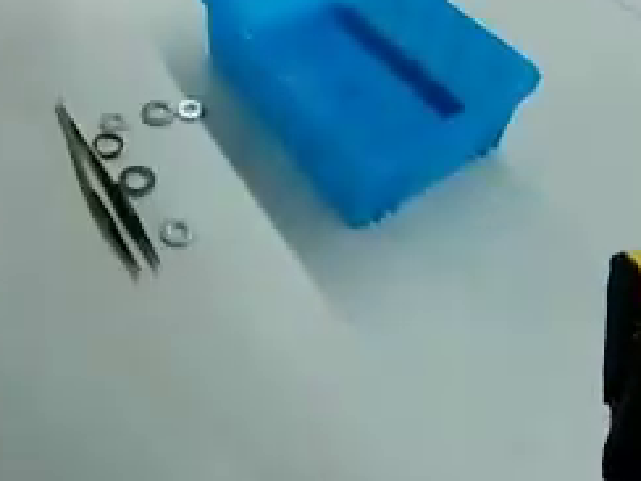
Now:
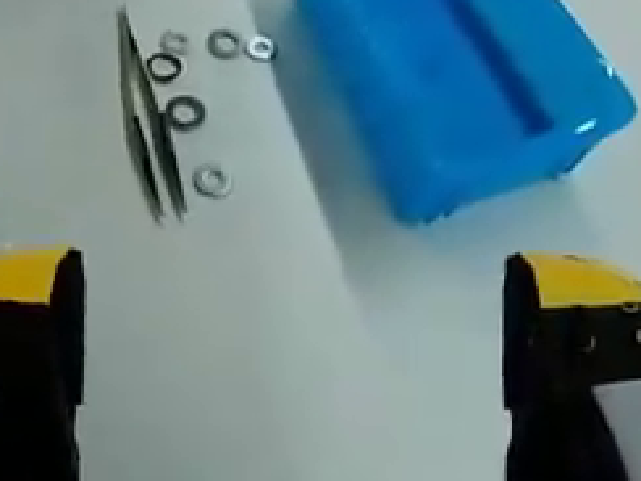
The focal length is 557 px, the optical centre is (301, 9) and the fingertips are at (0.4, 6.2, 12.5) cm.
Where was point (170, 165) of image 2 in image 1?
[135, 227]
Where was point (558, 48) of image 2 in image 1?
[459, 43]
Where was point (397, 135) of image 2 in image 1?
[328, 152]
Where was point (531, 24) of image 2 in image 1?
[431, 29]
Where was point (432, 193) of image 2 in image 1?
[372, 195]
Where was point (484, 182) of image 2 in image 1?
[419, 174]
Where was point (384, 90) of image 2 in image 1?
[307, 116]
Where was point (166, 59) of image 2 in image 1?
[109, 137]
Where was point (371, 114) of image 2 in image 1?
[300, 140]
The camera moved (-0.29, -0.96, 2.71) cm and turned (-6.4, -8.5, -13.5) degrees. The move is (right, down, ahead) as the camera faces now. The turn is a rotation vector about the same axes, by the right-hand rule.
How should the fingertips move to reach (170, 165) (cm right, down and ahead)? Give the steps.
Same point in image 1: (135, 227)
Lens distortion: too large to triangulate
Estimated depth ≈ 22.8 cm
Right of the camera ≈ -5.6 cm
Down from the camera ≈ 6.7 cm
From the fingertips = (right, down, depth) - fingertips = (-5.6, 6.7, 22.8) - (0.4, 6.2, 12.5) = (-6.0, 0.5, 10.3) cm
Between the fingers? no
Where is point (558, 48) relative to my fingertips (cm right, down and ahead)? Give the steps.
Same point in image 1: (459, 43)
Lens distortion: too large to triangulate
Estimated depth ≈ 26.9 cm
Right of the camera ≈ 13.4 cm
Down from the camera ≈ 2.1 cm
From the fingertips = (right, down, depth) - fingertips = (13.4, 2.1, 26.9) - (0.4, 6.2, 12.5) = (13.0, -4.1, 14.4) cm
Between the fingers? no
